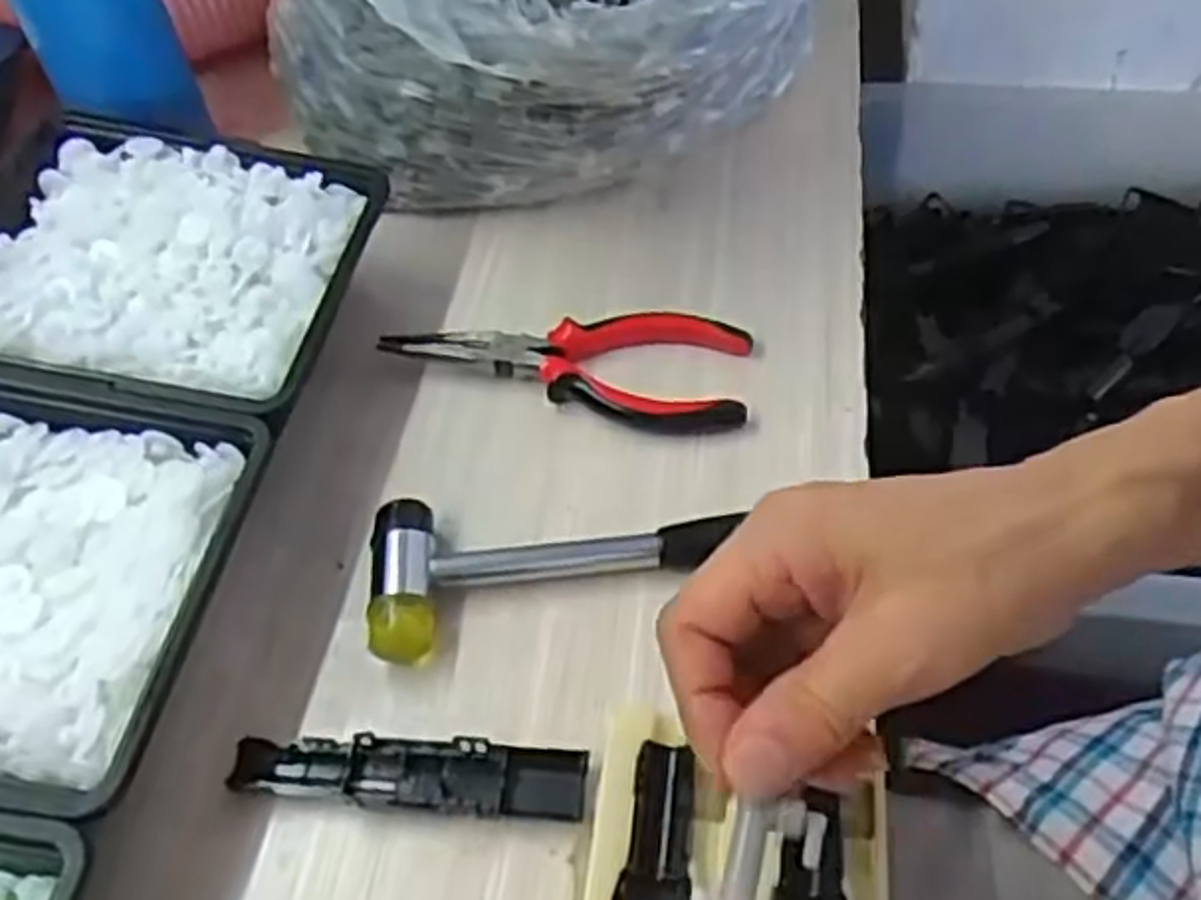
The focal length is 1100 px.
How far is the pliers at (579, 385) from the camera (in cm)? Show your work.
Edges: (376, 348), (754, 348)
Actual span parallel to the image plane ≈ 16.7 cm
Span in pixels = 754 - 376 = 378 px
Distance from the camera = focal length * actual span / span in pixels = 1100 * 16.7 / 378 = 48.6 cm
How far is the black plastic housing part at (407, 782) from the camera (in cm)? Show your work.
Edges: (234, 759), (587, 785)
Actual span parallel to the image plane ≈ 11.9 cm
Span in pixels = sqrt((587 - 234)^2 + (785 - 759)^2) = 354 px
Distance from the camera = focal length * actual span / span in pixels = 1100 * 11.9 / 354 = 37.0 cm
